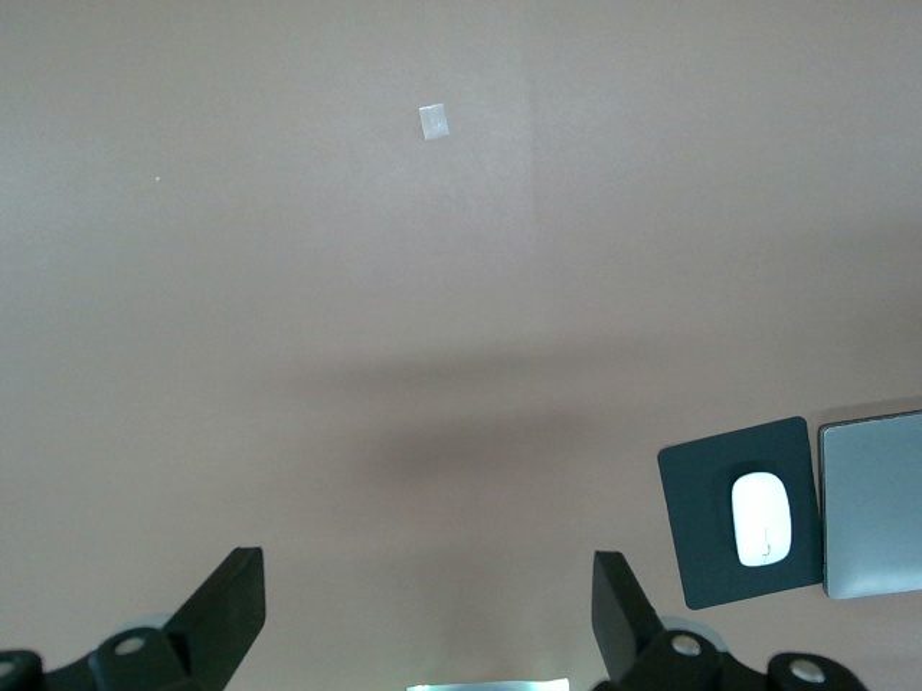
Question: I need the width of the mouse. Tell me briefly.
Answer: It measures about 2.4 inches.

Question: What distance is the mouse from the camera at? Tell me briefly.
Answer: Its depth is about 23.7 inches.

